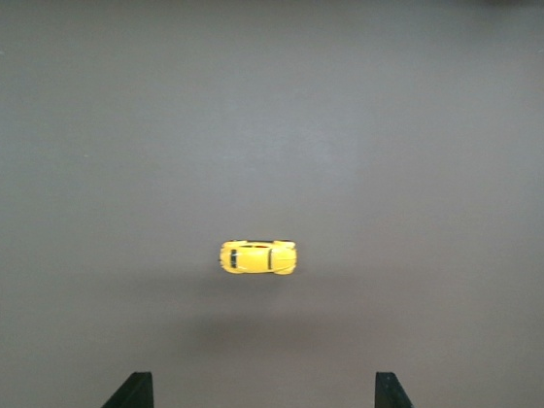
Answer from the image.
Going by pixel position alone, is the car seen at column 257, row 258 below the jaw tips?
no
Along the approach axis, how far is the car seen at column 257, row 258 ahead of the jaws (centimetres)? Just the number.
35.4
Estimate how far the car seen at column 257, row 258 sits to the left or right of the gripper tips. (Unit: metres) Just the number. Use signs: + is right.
-0.032
